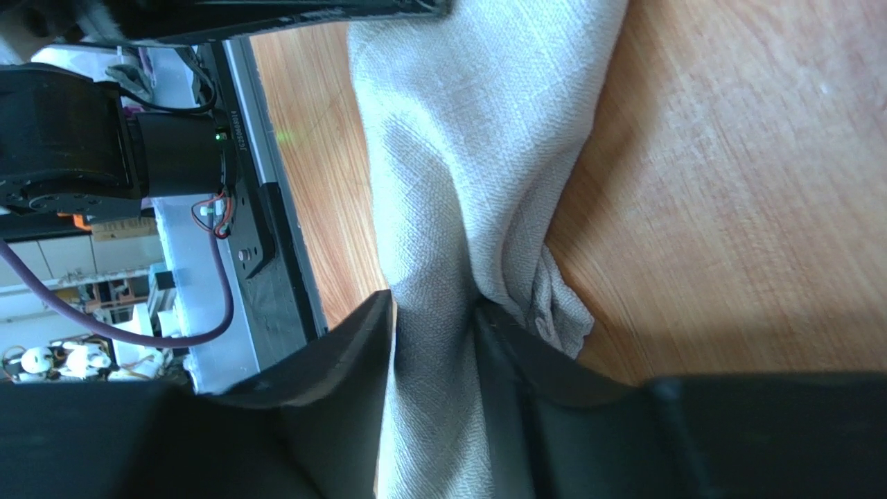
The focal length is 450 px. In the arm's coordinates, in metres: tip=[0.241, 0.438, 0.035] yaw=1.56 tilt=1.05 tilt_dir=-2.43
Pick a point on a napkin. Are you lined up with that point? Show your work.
Napkin: at (479, 135)
Spot straight below the gripper: (478, 288)
Offset right in the picture ≈ 0.027 m
Offset up in the picture ≈ 0.051 m
Picture right, in the arm's axes = (cos(yaw), sin(yaw)) = (cos(1.56), sin(1.56)) = (0.011, 1.000)
Picture up, in the arm's axes = (-sin(yaw), cos(yaw)) = (-1.000, 0.011)
Move = offset right * picture right + offset up * picture up = 0.027 * (0.011, 1.000) + 0.051 * (-1.000, 0.011) = (-0.051, 0.028) m
New position = tip + move = (0.241, 0.438) + (-0.051, 0.028) = (0.190, 0.466) m
Distance to move = sqrt((-0.051)^2 + 0.028^2) = 0.058 m
Lined up (within 0.02 m)? 0.058 >= 0.02, so no
